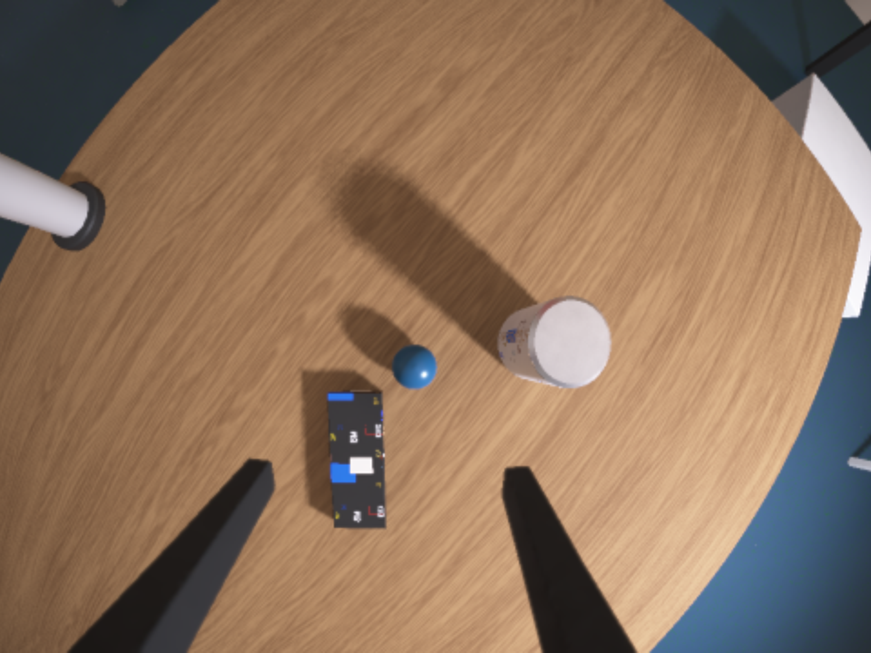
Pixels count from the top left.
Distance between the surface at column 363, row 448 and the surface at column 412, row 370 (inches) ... 3.7
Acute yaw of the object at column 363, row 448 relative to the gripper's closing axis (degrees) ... 89
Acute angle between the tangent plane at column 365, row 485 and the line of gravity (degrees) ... 90
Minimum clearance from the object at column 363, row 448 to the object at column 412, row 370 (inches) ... 0.7
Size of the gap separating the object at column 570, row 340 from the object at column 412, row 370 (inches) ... 2.6
